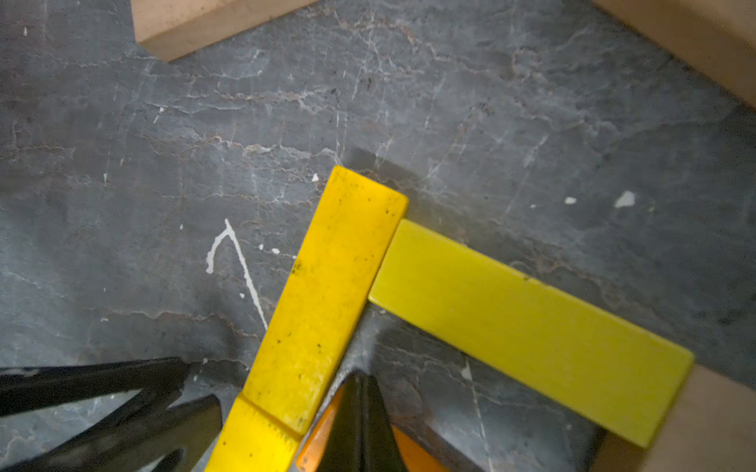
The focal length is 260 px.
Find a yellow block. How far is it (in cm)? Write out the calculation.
Location: (573, 351)
Edges: (507, 374), (549, 286)
Size in the image = sqrt((549 - 507)^2 + (374 - 286)^2) = 98 px
Physical size ≈ 2.8 cm
Distance from the camera = focal length * physical size / size in the image = 260 * 2.8 / 98 = 7.4 cm
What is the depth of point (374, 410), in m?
0.074
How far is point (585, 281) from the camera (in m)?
0.091
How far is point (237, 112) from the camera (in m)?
0.118
